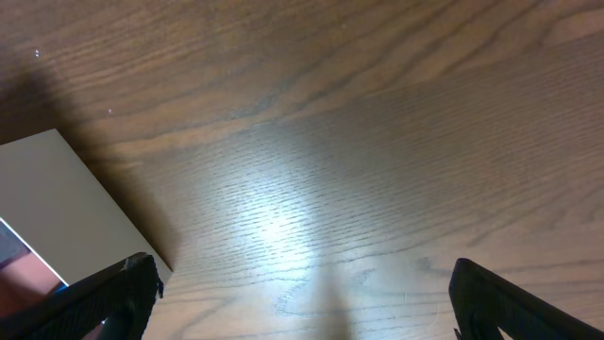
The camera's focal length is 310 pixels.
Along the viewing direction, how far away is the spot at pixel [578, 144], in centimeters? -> 27 cm.
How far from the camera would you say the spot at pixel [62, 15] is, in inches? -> 10 in.
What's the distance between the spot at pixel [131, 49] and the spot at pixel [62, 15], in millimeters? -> 59 mm.
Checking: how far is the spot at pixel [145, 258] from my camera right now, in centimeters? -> 9 cm.
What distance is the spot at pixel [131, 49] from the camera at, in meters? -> 0.26 m.
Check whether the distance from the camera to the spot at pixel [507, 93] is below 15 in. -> Yes.
